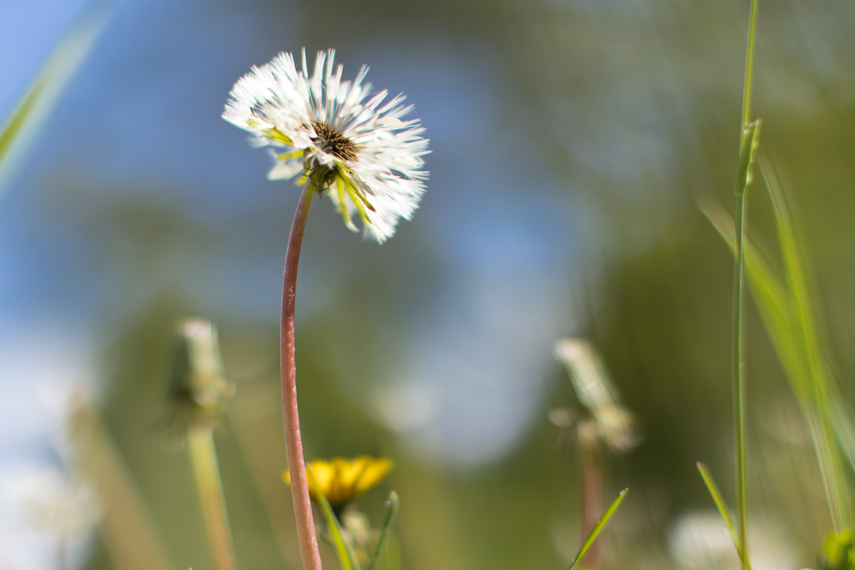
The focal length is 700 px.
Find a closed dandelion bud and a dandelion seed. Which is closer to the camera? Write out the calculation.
Closed dandelion bud: pixel (198, 373), depth ≈ 18.9 cm
Dandelion seed: pixel (335, 138), depth ≈ 13.6 cm
Comparison: 13.6 < 18.9
Answer: dandelion seed
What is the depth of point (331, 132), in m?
0.137
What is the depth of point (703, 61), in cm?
26.2
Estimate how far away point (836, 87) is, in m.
0.224
